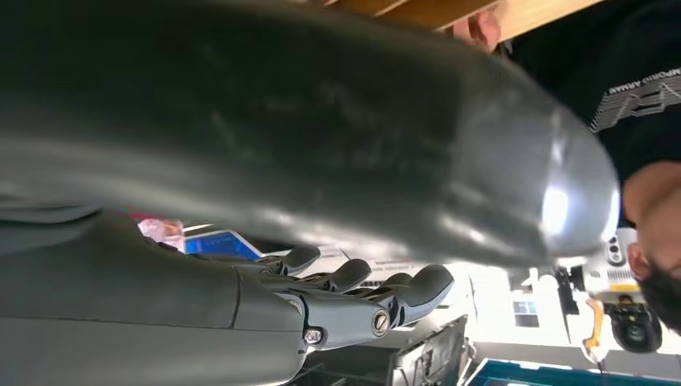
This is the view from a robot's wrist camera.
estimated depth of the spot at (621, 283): 1.403 metres
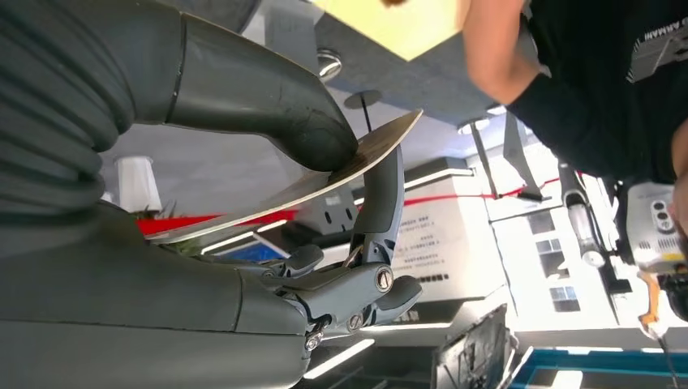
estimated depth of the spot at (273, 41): 1.521 metres
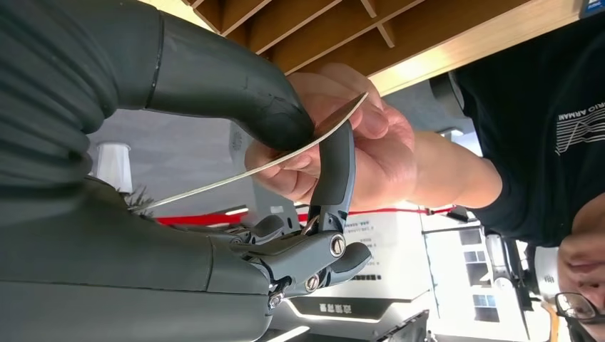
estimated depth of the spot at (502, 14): 0.179 metres
